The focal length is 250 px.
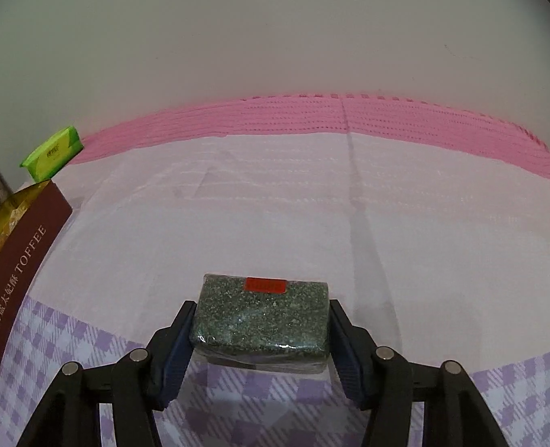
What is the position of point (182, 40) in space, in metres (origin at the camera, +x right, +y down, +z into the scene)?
(-0.148, -0.311, 0.314)

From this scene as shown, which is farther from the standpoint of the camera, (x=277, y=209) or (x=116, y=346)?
(x=277, y=209)

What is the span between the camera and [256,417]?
0.09 metres

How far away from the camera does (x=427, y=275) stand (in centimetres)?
13.1

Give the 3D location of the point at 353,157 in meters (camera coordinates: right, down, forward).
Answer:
(0.076, -0.065, 0.228)

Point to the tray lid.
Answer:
[8, 286]

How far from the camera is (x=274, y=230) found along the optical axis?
171 millimetres

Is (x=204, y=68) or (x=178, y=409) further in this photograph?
(x=204, y=68)

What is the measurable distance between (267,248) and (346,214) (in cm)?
6.2

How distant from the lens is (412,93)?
33.4cm

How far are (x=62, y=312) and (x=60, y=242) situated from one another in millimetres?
100

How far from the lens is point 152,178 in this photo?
0.794 ft

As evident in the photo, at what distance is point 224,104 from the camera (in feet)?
1.24

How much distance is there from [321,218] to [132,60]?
1.470 feet

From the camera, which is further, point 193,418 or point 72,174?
point 72,174

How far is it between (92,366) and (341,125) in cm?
33.5

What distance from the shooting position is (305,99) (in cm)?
35.1

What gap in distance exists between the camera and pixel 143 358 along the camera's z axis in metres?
0.07
